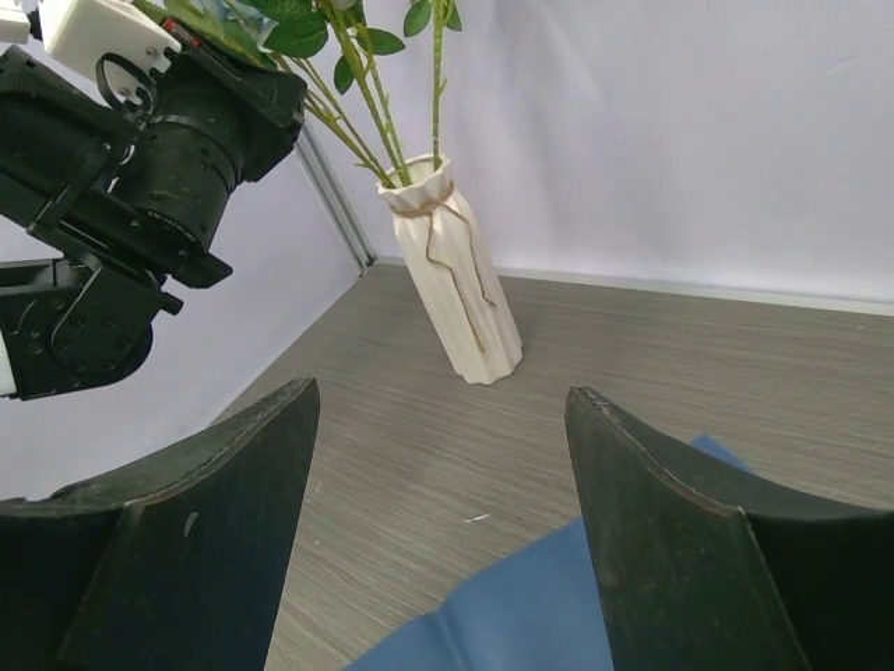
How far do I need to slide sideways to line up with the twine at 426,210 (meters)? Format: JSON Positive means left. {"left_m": 0.018}
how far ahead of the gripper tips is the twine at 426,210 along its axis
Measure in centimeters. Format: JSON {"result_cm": 30.8}
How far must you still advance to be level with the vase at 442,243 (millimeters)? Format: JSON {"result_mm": 296}
